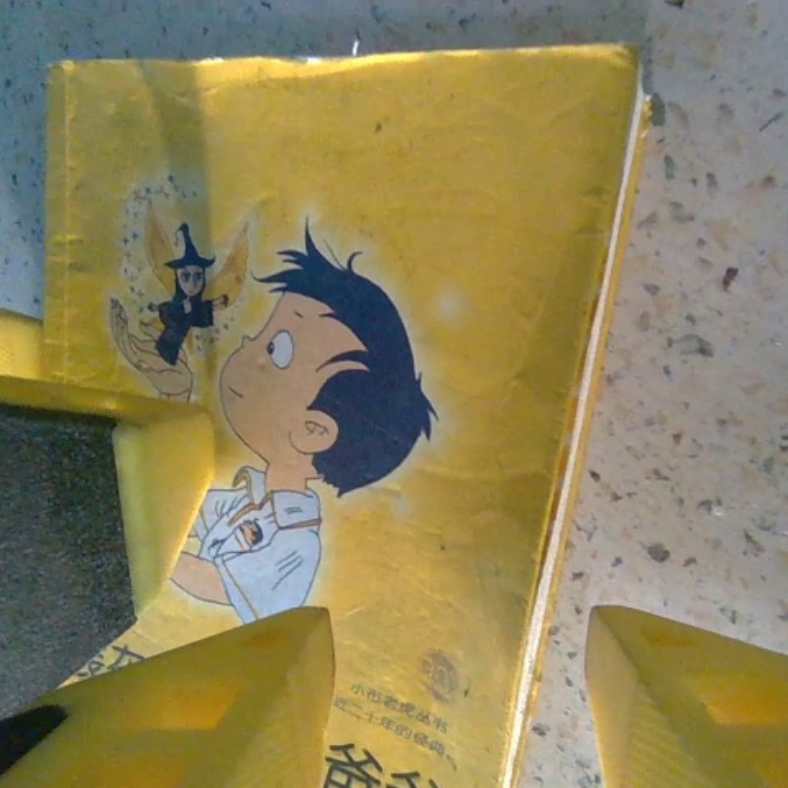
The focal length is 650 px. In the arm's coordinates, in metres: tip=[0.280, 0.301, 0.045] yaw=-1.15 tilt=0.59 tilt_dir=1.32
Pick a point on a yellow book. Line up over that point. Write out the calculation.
Yellow book: pixel (414, 247)
Spot straight below the gripper: (521, 580)
Gap right in the image ≈ -0.017 m
Gap up in the image ≈ 0.059 m
Image right, in the arm's axes = (cos(yaw), sin(yaw)) = (cos(-1.15), sin(-1.15)) = (0.408, -0.913)
Image up, in the arm's axes = (-sin(yaw), cos(yaw)) = (0.913, 0.408)
Move = gap right × image right + gap up × image up = -0.017 × (0.408, -0.913) + 0.059 × (0.913, 0.408) = (0.047, 0.040) m
Target = tip + move = (0.280, 0.301) + (0.047, 0.040) = (0.327, 0.341) m
Distance to move = √(0.047² + 0.040²) = 0.062 m
Lined up to begin with (within 0.02 m)? 0.062 ≥ 0.02, so no
